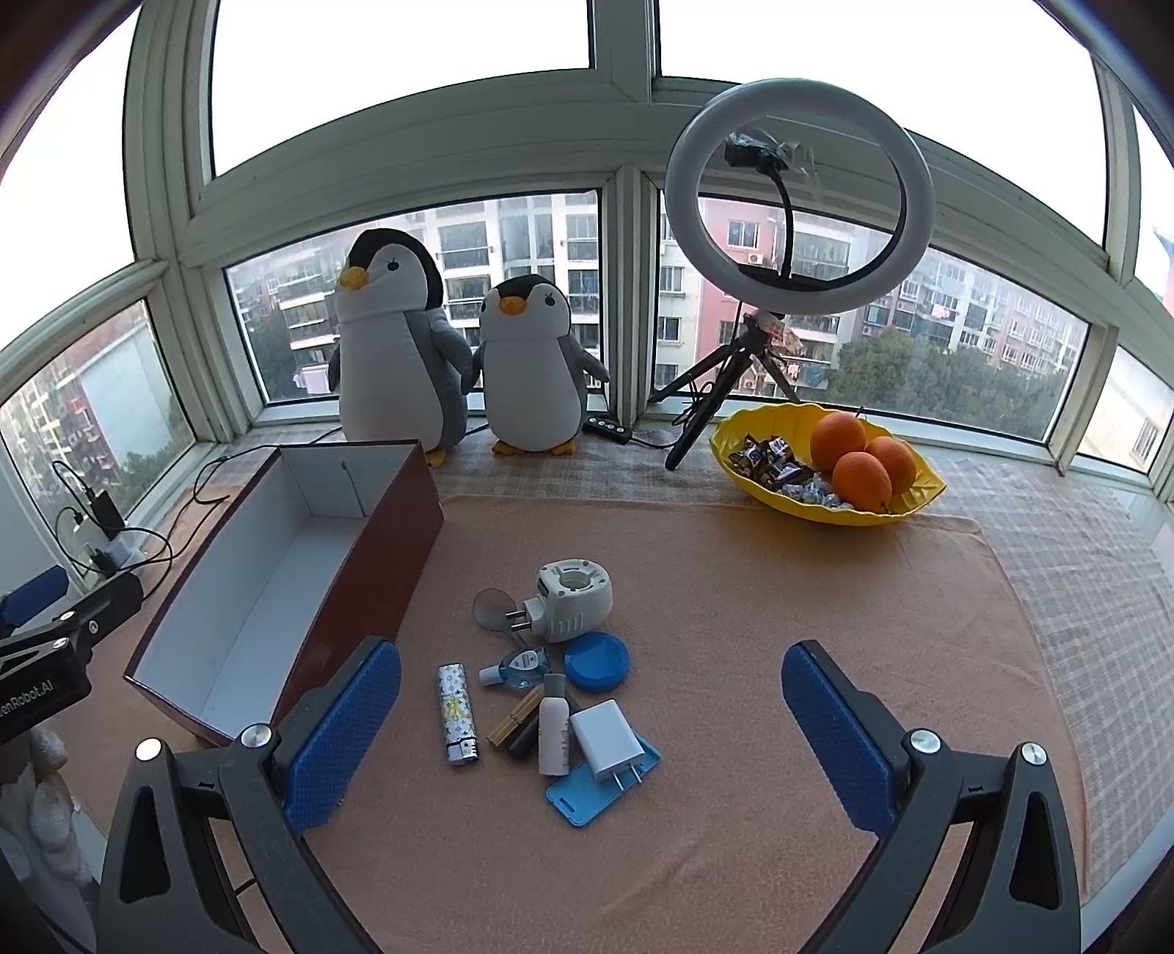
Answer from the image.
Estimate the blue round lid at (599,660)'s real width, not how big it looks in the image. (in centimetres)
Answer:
approx. 5.1 cm
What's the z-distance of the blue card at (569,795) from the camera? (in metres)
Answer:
approx. 0.260 m
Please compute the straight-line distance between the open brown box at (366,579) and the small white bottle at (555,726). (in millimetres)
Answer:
approx. 177 mm
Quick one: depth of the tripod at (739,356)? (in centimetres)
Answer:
approx. 47.3 cm
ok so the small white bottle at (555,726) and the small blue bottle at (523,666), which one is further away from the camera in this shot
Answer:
the small blue bottle
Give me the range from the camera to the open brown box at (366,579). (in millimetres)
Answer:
approx. 315 mm
